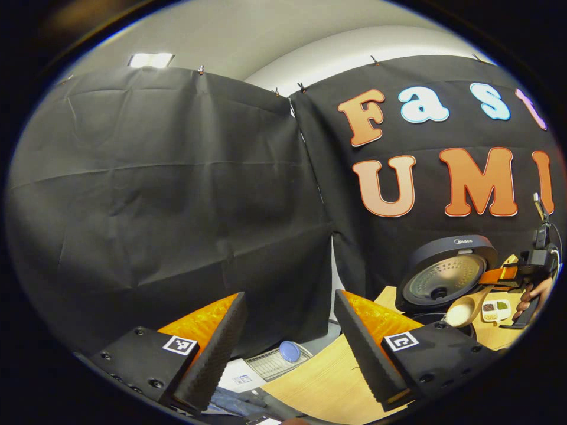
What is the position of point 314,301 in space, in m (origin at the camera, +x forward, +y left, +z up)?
(1.036, -0.192, -0.627)

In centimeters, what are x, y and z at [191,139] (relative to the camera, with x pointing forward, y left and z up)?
(55.4, 32.0, 28.8)

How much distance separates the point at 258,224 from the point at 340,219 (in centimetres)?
54.4

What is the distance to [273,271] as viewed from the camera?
0.740 m

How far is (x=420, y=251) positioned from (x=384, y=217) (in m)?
0.625

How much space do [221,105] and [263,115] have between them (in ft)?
0.872

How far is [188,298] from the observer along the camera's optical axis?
0.460 metres

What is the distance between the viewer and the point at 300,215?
3.059ft

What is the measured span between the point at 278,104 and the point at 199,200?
883 mm

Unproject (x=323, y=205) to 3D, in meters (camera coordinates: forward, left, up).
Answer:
(1.114, -0.243, 0.046)

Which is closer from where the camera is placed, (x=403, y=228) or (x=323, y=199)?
(x=403, y=228)

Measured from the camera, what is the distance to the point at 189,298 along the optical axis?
463 mm

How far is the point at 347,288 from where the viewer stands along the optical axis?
42.98 inches

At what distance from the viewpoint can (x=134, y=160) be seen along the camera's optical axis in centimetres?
40.4

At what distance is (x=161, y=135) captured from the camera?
18.51 inches

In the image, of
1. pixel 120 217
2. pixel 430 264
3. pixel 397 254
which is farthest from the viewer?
pixel 397 254

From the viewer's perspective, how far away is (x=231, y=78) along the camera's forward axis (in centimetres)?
72.4

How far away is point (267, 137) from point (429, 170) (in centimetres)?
77.5

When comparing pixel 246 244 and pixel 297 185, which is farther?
pixel 297 185

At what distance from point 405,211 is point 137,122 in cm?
112.8

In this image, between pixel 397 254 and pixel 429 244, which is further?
pixel 397 254

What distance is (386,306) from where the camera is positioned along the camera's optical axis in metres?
0.599

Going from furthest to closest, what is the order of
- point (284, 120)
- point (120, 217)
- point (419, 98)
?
point (284, 120), point (419, 98), point (120, 217)
